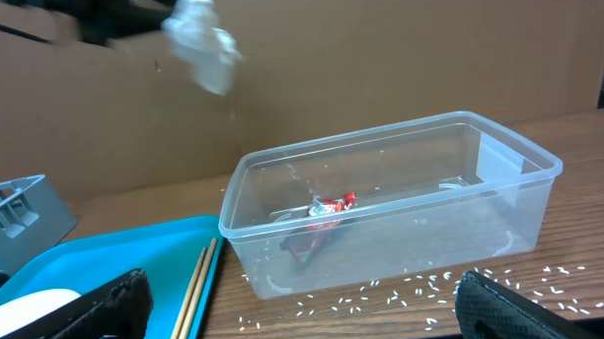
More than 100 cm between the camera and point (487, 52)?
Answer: No.
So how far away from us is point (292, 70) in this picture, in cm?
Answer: About 56.6 cm.
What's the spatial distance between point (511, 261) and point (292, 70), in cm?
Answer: About 43.0 cm.
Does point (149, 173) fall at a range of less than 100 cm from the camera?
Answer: Yes.
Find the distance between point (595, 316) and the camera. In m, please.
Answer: About 0.250 m.
